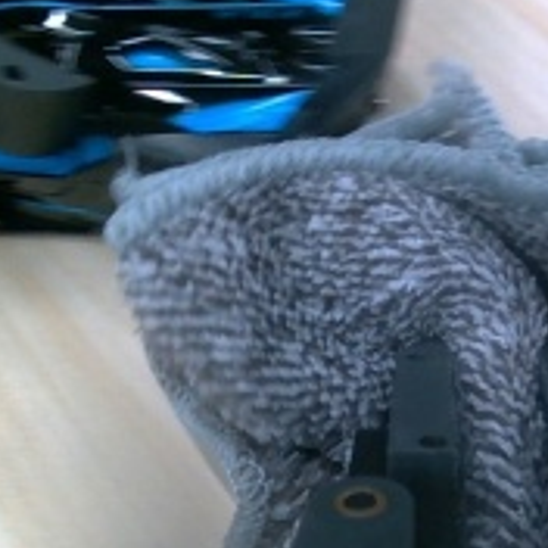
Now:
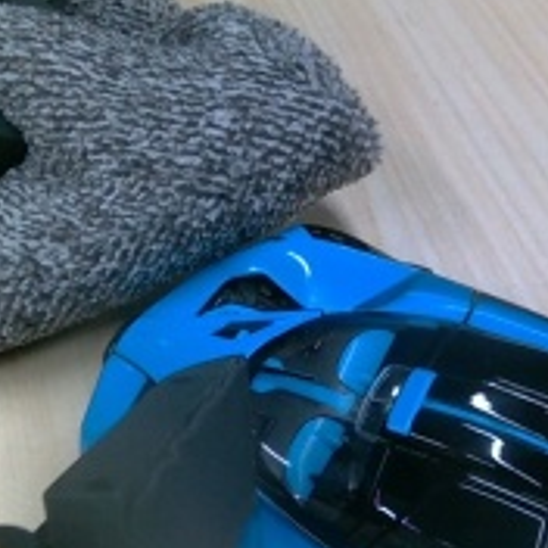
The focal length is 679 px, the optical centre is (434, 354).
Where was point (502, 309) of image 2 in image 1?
out of view
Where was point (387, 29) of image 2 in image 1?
out of view
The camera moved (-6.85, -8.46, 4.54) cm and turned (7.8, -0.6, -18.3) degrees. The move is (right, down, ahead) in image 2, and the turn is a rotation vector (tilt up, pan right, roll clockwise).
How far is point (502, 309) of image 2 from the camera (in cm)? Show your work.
Match in image 1: out of view, so can't triangulate
Estimated depth ≈ 12.3 cm
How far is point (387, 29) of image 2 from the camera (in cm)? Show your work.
Match in image 1: out of view, so can't triangulate
Estimated depth ≈ 20.9 cm
